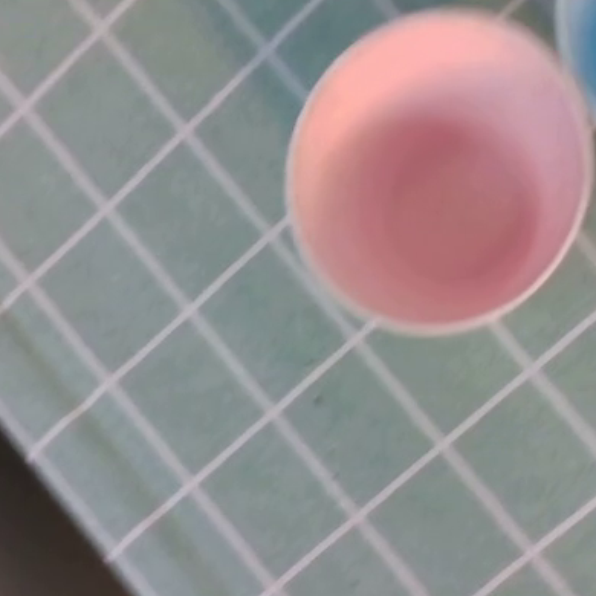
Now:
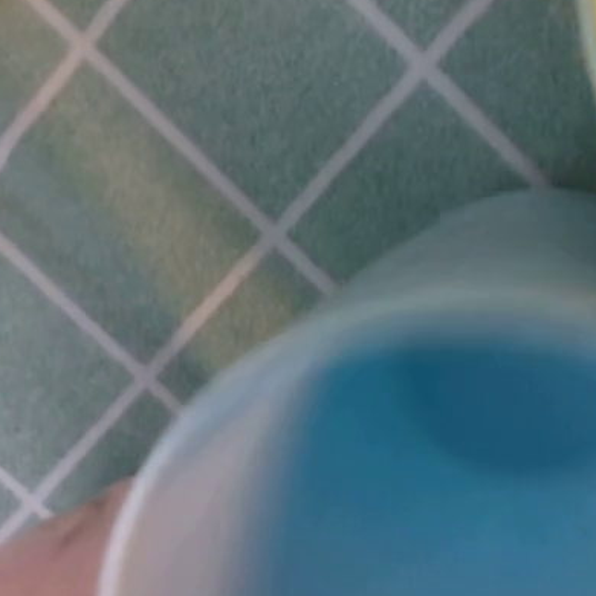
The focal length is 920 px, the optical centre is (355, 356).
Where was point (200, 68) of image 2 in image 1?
out of view
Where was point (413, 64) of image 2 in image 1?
out of view
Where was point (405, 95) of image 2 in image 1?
out of view
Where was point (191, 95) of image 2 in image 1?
out of view
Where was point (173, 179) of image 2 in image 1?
out of view
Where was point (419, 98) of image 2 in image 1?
out of view
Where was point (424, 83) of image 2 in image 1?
out of view
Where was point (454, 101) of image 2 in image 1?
out of view
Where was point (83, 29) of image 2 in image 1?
out of view
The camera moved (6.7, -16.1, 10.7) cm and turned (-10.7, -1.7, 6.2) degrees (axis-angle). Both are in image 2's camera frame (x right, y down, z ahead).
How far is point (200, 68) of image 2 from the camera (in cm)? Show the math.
Same point in image 1: out of view, so can't triangulate
Estimated depth: about 17.5 cm
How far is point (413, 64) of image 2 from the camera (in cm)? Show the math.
Same point in image 1: out of view, so can't triangulate
Estimated depth: about 16.9 cm
